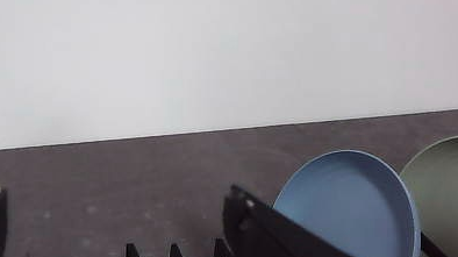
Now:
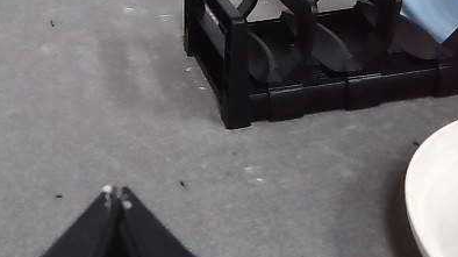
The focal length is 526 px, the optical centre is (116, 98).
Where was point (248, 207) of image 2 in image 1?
out of view
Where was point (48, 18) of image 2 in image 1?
[24, 248]
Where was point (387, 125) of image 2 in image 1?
out of view
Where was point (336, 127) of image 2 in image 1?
out of view
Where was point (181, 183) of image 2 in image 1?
out of view
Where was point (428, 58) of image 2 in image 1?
out of view
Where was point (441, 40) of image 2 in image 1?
out of view
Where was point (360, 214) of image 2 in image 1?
out of view
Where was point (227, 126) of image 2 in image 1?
out of view
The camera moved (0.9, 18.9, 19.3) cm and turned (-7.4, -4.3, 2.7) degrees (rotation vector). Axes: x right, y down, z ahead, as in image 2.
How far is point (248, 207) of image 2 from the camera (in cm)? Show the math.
Match in image 1: out of view, so can't triangulate
Depth by eye ≈ 28.6 cm
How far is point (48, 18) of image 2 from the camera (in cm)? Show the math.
Match in image 1: (24, 248)
Lens distortion: small
With the camera's turn undone = (24, 248) rotated by (7.4, 4.3, -2.7) degrees = (72, 179)
Parallax in y = 179 − 18 = 161 px
Pixels from centre = 179 − 98 = 81 px
Depth = (focal length × move down − pixels from centre × move ahead) ÷ parallax = (526 × 18.9 − 81 × 19.3) ÷ 161 = (9941.4 − 1563.3) ÷ 161 = 8378.1 ÷ 161 = 52.0 cm
